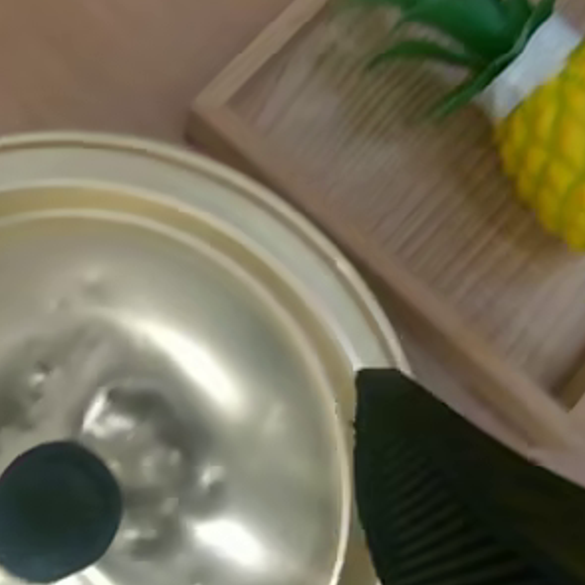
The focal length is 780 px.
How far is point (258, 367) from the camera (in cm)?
18.6
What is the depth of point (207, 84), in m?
0.28
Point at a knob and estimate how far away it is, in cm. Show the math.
Position in the image: (52, 512)
Edges: (22, 453), (80, 570)
Apparent span = √((80 − 22)² + (570 − 453)²) = 131 px
True span ≈ 2.5 cm
Distance from the camera = focal length × true span ÷ apparent span = 780 × 2.5 ÷ 131 = 14.9 cm
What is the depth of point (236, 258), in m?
0.19
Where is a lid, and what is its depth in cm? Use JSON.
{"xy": [171, 363], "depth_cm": 18.2}
